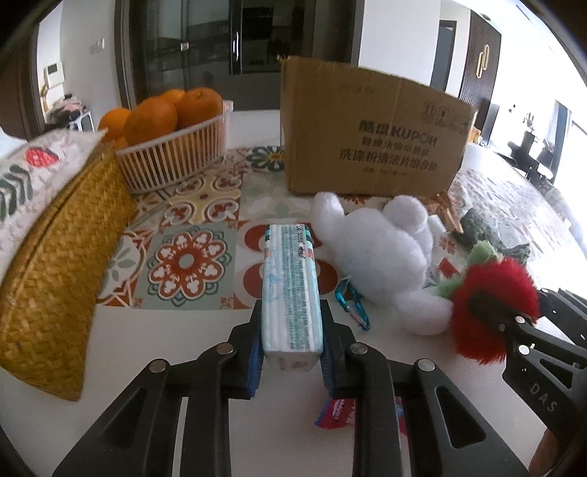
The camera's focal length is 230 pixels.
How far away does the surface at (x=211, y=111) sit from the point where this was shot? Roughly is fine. About 24 centimetres
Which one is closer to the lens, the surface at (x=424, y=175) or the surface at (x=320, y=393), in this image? The surface at (x=320, y=393)
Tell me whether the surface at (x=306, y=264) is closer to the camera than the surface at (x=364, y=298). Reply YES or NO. YES
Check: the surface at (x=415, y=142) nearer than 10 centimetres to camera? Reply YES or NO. NO
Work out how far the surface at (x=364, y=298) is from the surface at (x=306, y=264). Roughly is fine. About 9 centimetres
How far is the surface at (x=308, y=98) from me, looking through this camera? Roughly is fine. About 17 centimetres
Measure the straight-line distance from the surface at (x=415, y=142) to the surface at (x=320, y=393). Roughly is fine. About 26 centimetres
